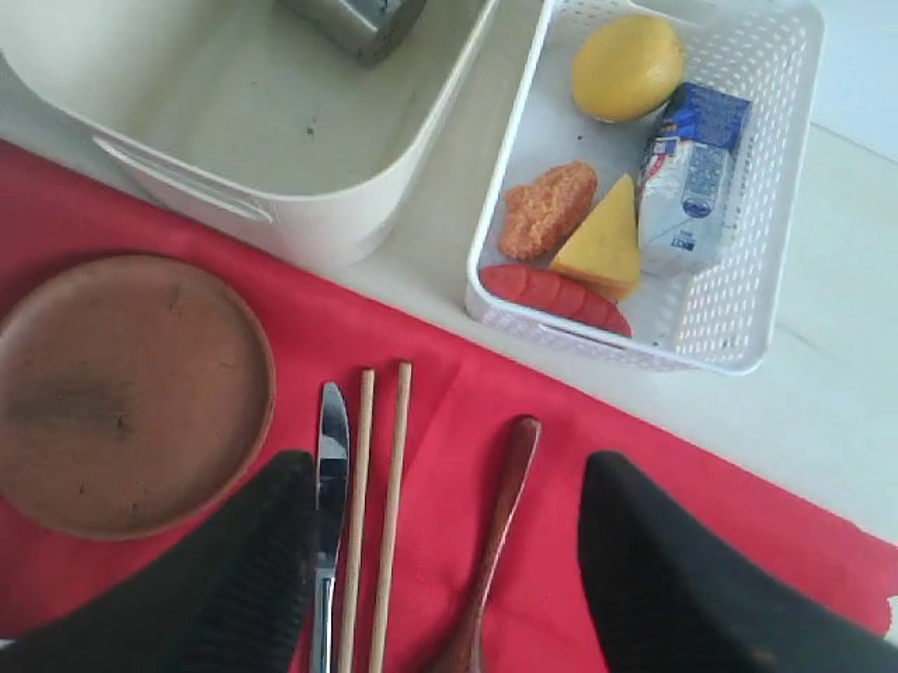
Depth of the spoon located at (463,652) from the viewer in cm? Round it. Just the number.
36
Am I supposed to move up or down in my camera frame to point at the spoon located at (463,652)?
down
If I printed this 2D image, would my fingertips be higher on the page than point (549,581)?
yes
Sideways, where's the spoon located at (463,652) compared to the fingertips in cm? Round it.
1 to the right
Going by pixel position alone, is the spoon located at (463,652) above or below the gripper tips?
below
